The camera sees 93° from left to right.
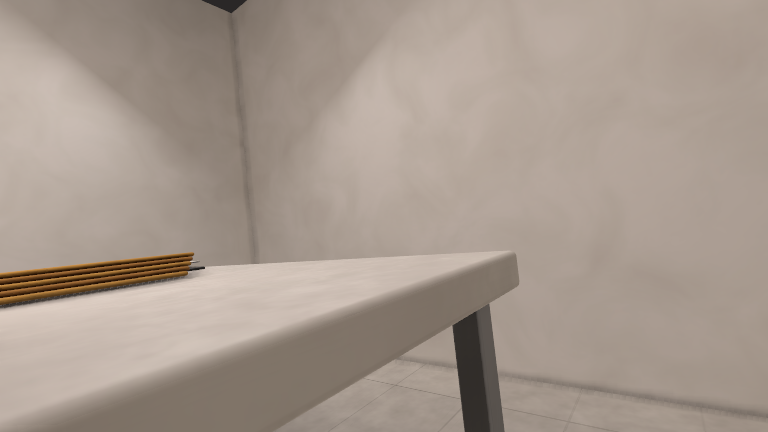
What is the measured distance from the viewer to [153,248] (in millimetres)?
2493

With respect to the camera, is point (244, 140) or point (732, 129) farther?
point (244, 140)

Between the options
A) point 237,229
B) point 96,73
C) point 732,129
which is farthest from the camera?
point 237,229

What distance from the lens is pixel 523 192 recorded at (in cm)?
173.2

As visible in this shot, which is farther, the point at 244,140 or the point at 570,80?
the point at 244,140

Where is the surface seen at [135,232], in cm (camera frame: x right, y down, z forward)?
(-164.3, 10.9, 241.9)

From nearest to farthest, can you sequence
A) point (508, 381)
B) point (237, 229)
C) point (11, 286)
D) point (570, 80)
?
point (11, 286)
point (570, 80)
point (508, 381)
point (237, 229)

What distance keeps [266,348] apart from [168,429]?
0.050 metres

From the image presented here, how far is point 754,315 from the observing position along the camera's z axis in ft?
4.176

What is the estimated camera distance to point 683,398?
1.398 meters

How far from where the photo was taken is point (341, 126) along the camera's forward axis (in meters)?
2.431

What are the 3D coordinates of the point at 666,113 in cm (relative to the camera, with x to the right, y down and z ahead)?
(108.0, -39.2, 140.0)

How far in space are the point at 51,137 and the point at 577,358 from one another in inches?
119.84

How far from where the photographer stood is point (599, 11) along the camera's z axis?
4.989ft

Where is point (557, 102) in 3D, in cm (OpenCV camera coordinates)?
(77.3, -50.5, 163.0)

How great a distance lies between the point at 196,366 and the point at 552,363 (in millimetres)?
1852

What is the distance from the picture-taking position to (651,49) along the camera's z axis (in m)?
1.421

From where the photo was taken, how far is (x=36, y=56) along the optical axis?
2123 mm

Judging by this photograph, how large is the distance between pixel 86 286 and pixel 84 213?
2.184m

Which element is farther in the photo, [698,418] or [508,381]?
[508,381]

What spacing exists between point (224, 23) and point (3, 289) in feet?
10.712

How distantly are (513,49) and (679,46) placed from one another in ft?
2.077

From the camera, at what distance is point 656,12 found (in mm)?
1407
